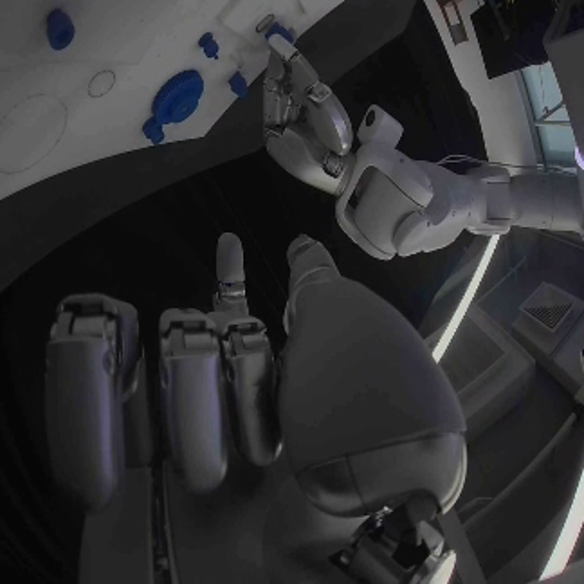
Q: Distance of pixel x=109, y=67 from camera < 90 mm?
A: no
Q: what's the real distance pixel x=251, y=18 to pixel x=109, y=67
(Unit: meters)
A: I get 0.137 m.
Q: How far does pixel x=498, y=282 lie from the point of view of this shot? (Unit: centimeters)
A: Its depth is about 203.5 cm.
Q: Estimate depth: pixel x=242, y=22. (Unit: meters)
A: It's 0.171 m away.
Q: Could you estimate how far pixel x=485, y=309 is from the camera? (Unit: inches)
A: I'd say 79.9 in.
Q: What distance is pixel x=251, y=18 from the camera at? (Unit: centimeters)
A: It's about 17.4 cm away.
